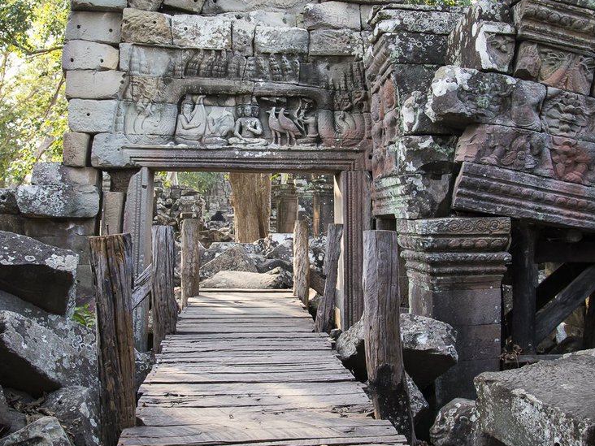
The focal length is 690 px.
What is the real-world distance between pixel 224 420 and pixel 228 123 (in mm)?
3876

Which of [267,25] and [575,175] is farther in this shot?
[267,25]

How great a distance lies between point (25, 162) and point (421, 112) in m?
10.1

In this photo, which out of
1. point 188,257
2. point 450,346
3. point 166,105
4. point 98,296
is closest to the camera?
point 98,296

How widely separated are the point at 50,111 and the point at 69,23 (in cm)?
985

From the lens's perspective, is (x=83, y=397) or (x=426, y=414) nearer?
(x=83, y=397)

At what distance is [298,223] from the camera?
29.0 ft

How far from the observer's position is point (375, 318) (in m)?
4.49

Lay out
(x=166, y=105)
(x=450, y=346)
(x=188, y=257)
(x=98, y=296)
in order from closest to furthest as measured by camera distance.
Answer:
(x=98, y=296)
(x=450, y=346)
(x=166, y=105)
(x=188, y=257)

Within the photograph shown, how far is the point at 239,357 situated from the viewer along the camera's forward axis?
6.11 meters

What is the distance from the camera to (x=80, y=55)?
7.16 metres

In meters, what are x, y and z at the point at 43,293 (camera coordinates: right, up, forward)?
(-1.93, -0.54, 5.21)

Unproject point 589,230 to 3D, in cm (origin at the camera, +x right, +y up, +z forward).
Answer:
(231, -6, 544)

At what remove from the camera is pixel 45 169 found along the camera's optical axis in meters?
7.23

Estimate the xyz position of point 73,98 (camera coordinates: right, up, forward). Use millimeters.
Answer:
(-2350, 1306, 7141)

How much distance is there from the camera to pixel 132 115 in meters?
7.31

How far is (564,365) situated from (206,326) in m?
4.34

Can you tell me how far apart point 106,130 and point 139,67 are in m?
0.75

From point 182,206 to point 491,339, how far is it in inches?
630

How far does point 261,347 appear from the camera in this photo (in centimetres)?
656

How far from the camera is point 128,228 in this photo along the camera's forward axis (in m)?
7.43

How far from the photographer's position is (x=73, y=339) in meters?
5.24

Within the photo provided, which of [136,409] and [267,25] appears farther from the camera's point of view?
[267,25]
